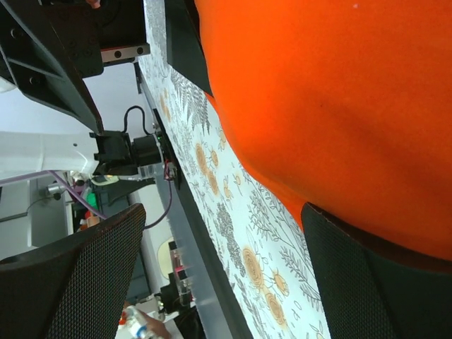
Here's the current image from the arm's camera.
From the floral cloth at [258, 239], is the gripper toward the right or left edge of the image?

left

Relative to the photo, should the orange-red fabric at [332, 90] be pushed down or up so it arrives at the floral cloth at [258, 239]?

down

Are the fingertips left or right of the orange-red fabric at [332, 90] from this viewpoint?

left

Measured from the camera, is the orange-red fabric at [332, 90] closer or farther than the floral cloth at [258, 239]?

closer

